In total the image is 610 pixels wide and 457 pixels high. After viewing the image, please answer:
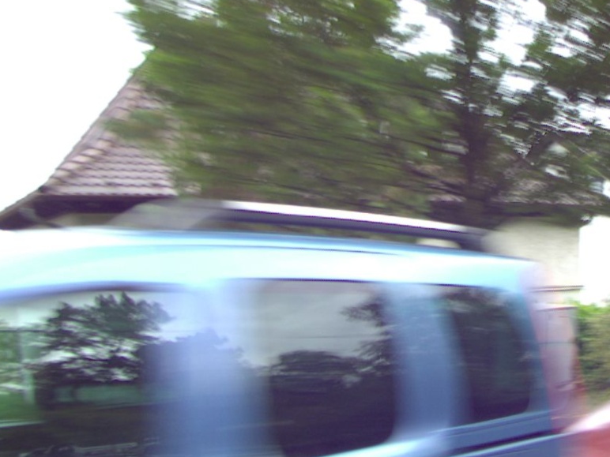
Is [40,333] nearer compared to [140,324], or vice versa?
[40,333]

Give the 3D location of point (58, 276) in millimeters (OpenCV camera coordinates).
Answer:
(-641, 127, 2146)

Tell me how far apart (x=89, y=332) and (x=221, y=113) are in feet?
11.2

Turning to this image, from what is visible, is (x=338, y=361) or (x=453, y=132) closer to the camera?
(x=338, y=361)

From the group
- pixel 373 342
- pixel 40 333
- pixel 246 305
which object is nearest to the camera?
pixel 40 333

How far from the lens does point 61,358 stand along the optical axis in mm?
2146

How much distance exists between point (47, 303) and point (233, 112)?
3.55 meters

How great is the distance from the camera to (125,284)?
2.22 meters

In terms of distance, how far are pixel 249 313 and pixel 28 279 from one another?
2.10 feet

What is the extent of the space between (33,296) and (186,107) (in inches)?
136

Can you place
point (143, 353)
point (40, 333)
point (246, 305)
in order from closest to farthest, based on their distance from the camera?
1. point (40, 333)
2. point (143, 353)
3. point (246, 305)

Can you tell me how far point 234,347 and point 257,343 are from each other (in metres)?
0.11

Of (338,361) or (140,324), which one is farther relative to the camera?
(338,361)

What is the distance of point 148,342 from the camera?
2213 mm

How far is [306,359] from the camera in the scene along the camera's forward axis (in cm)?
248

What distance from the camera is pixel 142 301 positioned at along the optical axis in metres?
2.28

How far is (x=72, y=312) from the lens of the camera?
217 centimetres

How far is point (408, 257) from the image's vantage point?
2.87 metres

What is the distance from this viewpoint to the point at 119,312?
213cm

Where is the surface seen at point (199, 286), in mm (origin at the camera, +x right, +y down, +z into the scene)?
(-306, 167, 2349)

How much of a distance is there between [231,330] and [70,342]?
45 centimetres

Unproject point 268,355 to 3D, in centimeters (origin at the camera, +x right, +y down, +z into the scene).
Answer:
(-11, 37, 235)

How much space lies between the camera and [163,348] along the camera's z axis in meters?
2.20
